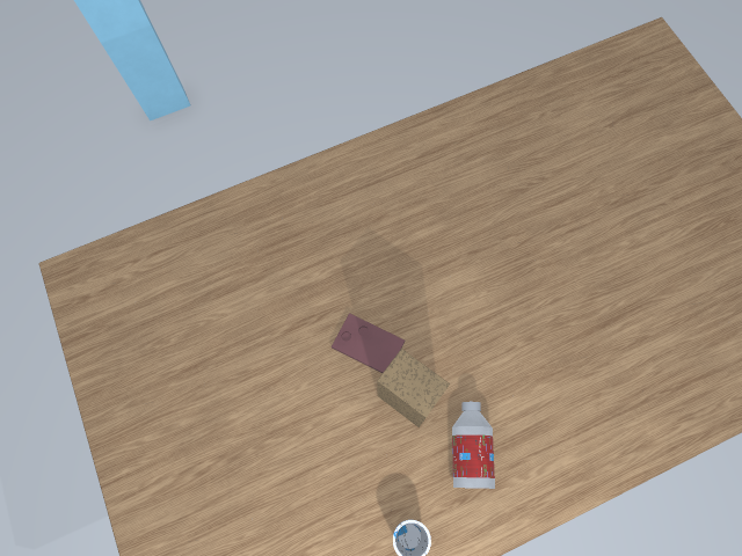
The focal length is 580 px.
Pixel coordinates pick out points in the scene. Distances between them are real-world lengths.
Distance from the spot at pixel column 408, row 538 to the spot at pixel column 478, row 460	6.5 inches
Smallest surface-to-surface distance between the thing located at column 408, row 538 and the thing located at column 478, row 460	2.9 inches
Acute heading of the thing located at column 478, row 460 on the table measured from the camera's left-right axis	89 degrees
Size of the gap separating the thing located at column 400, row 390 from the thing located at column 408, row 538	5.5 inches
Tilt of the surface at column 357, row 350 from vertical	89 degrees
